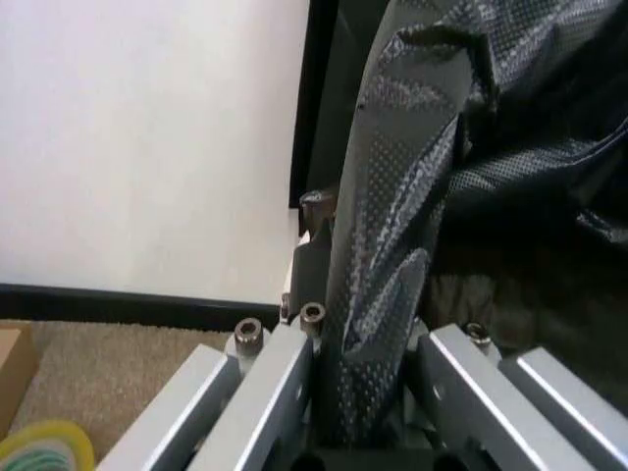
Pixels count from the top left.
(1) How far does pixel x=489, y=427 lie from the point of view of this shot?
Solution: roughly 6.3 centimeters
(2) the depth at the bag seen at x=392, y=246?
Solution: roughly 8.4 centimeters
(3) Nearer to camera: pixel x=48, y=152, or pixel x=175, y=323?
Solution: pixel x=48, y=152
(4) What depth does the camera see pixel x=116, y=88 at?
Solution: roughly 35.6 centimeters
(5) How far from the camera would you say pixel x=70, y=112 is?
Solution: roughly 36.2 centimeters
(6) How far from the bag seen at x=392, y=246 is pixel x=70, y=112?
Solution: roughly 42.4 centimeters
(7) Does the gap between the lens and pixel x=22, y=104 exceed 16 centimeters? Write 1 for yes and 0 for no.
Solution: 1
